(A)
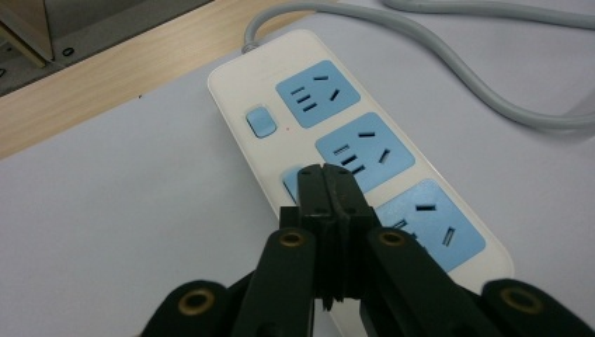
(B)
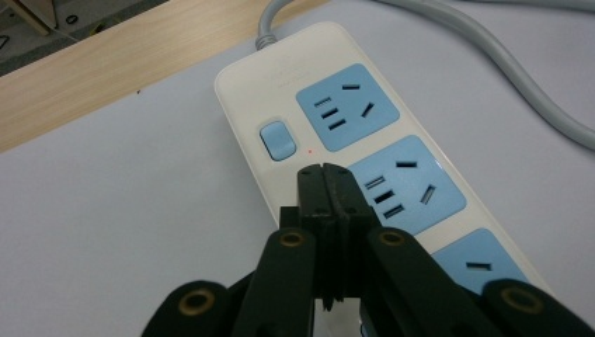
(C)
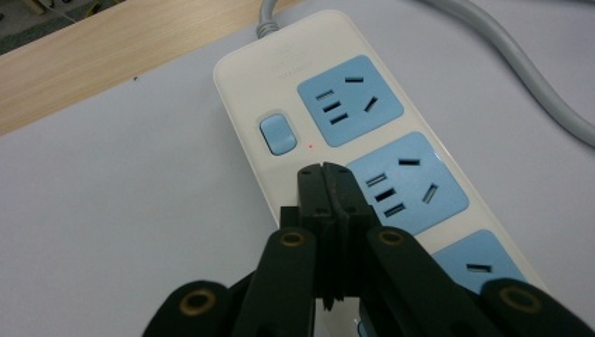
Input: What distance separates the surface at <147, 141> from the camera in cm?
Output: about 16.7cm
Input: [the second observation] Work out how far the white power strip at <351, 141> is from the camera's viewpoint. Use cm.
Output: about 12.4cm
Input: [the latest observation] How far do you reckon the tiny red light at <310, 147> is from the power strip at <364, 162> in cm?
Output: about 2.2cm
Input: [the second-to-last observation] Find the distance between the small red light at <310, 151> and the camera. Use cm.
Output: about 12.5cm
